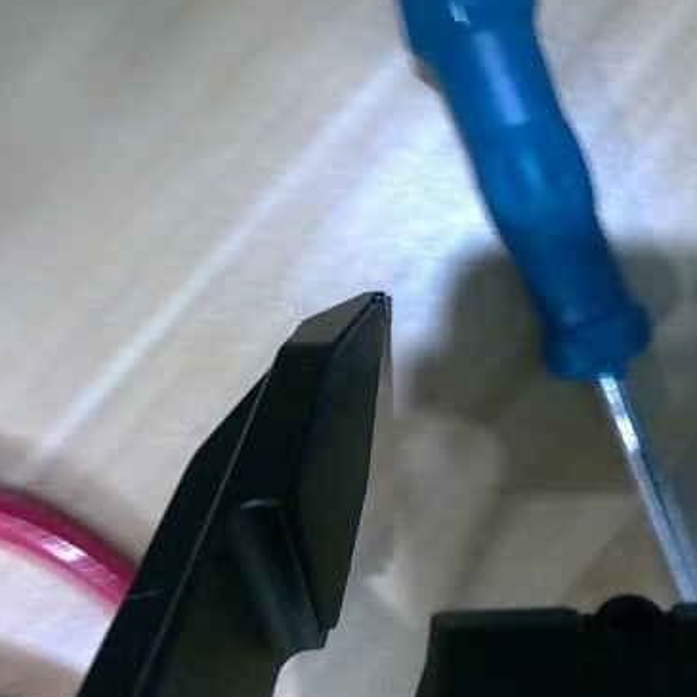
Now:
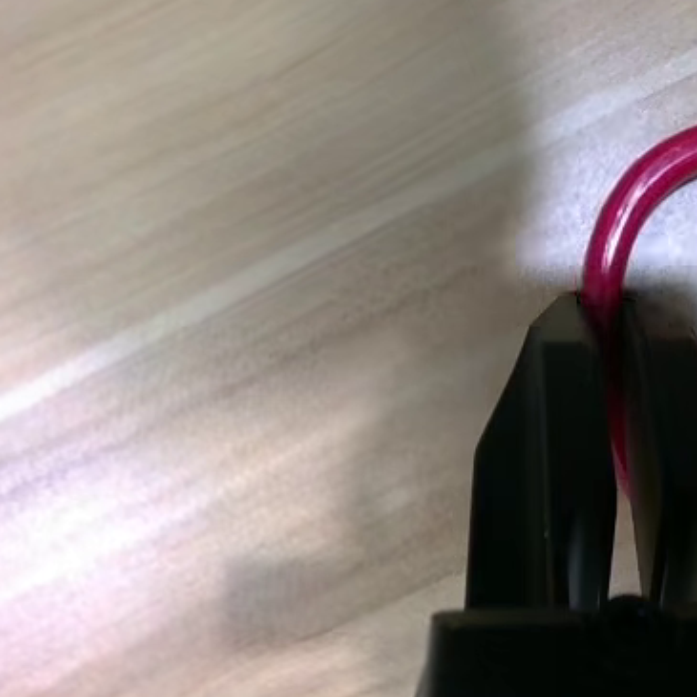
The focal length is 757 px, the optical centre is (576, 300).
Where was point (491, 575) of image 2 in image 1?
on the gripper
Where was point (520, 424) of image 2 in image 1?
on the gripper
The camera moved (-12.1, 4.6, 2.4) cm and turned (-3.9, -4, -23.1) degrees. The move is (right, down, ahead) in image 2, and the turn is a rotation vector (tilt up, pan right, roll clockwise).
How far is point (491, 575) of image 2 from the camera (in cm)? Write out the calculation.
Same point in image 1: it moves with the camera, so can't triangulate
Depth by eye ≈ 7.6 cm
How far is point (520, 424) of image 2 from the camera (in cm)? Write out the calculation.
Same point in image 1: it moves with the camera, so can't triangulate
Depth by eye ≈ 9.6 cm
